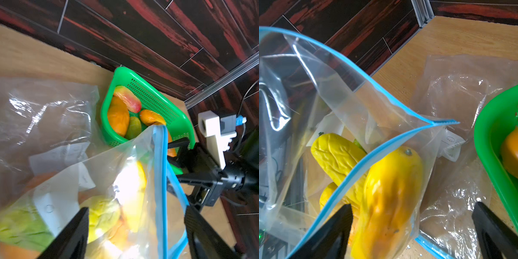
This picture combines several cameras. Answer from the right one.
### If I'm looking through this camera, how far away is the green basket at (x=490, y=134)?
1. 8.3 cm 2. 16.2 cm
2

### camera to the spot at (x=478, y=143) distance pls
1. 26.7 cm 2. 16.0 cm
2

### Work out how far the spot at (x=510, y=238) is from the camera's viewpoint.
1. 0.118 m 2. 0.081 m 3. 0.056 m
3

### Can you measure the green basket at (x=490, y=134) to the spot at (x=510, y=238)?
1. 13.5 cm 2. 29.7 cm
1

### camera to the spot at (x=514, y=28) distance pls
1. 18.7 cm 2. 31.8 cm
2

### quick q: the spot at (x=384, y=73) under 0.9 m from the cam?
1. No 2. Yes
2

